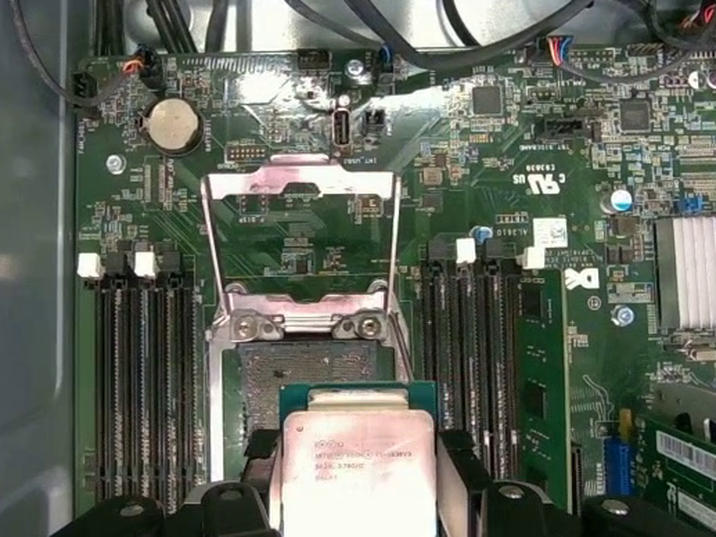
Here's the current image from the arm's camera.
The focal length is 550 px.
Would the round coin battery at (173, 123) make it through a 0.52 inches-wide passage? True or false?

False

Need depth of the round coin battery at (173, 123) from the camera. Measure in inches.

~8.3 inches

